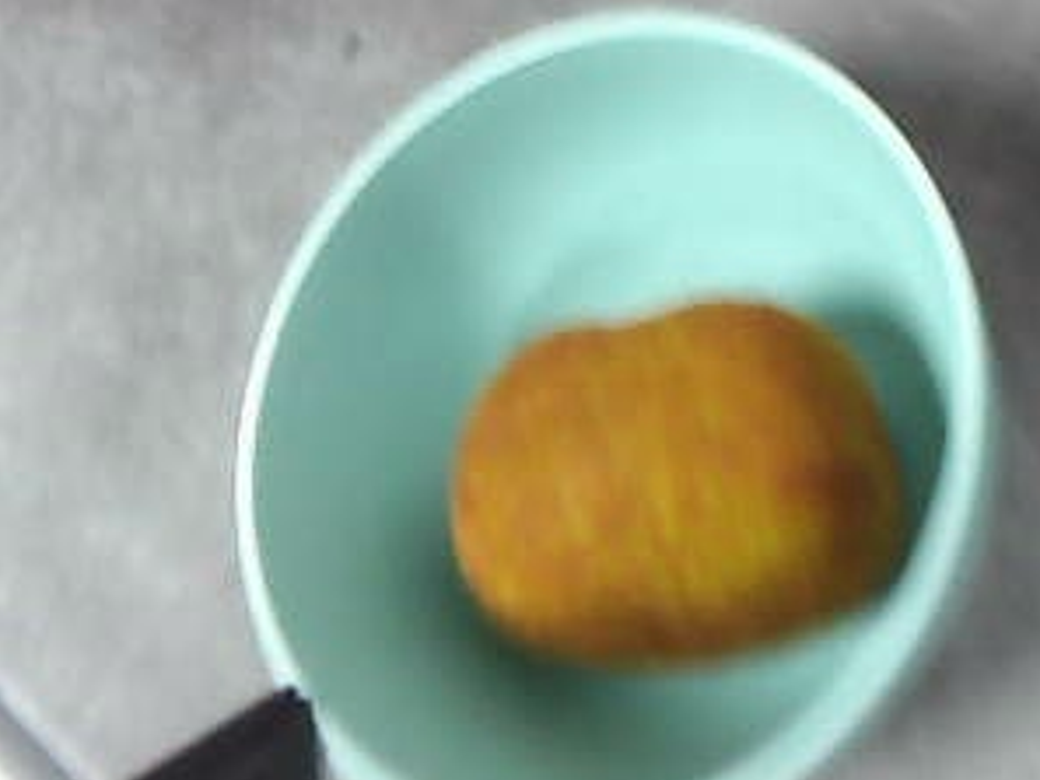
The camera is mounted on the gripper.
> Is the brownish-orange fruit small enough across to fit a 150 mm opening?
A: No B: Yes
B: Yes
